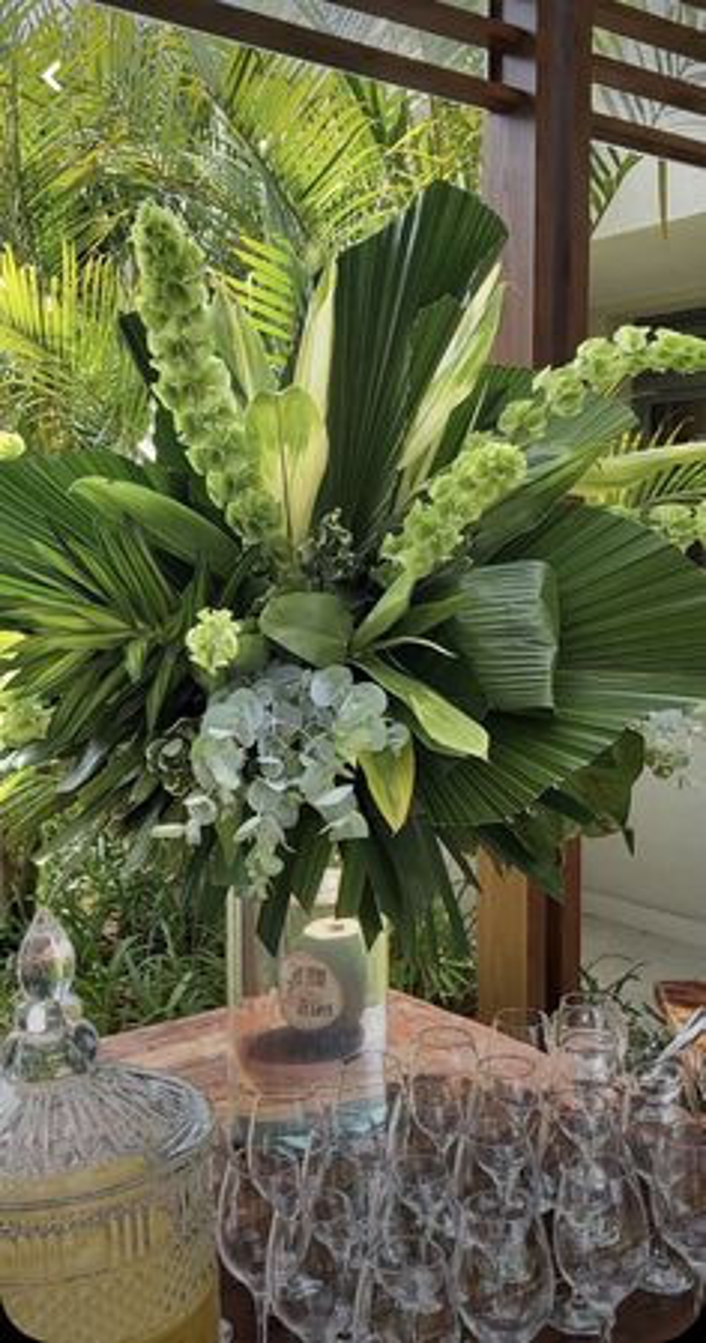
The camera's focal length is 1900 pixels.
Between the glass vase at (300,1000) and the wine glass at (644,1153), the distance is 33.7 cm.
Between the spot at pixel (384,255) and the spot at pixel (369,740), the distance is 42.6 cm.
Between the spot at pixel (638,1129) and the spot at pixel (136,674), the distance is 62.0 cm.
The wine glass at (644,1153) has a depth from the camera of 168.3 cm.
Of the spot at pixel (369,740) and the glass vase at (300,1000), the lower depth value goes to the spot at pixel (369,740).
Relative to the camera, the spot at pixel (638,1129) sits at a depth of 170.3 cm.
